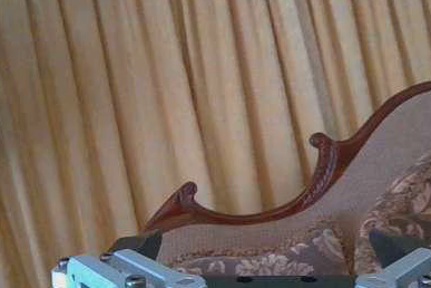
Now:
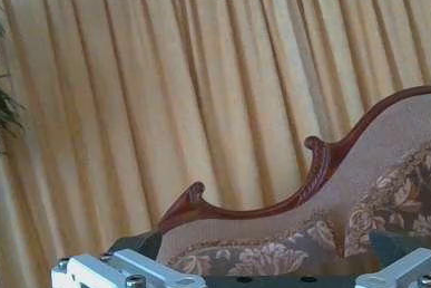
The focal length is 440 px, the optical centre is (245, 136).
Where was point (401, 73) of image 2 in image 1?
[414, 65]
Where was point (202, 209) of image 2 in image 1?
[194, 212]
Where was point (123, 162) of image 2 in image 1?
[107, 157]
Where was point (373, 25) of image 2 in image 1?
[384, 12]
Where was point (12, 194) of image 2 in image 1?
out of view
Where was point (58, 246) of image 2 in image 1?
[35, 250]
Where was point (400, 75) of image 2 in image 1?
[412, 68]
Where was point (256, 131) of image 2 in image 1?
[255, 125]
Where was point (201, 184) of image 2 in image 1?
[193, 185]
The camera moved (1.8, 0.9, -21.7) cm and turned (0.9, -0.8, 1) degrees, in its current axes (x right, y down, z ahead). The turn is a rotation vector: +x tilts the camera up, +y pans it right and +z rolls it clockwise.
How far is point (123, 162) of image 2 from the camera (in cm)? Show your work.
In image 1: (107, 157)
Lens distortion: small
Without the rotation = (107, 157) rotated by (-0.9, 0.8, -1) degrees = (114, 166)
Parallax in x = 114 − 123 = -9 px, too small to triangulate
Depth ≈ 242.9 cm
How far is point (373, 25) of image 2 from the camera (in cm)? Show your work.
In image 1: (384, 12)
Lens distortion: small
Without the rotation = (384, 12) rotated by (-0.9, 0.8, -1) degrees = (388, 16)
Parallax in x = 388 − 373 = 15 px
Pixels from centre = 388 − 245 = 143 px
Depth = (focal length × move right − pixels from centre × move ahead) / parallax = (440 × 1.8 − 143 × (-21.7)) / 15 = (792 − (-3103.1)) / 15 = 3895.1 / 15 = 259.7 cm
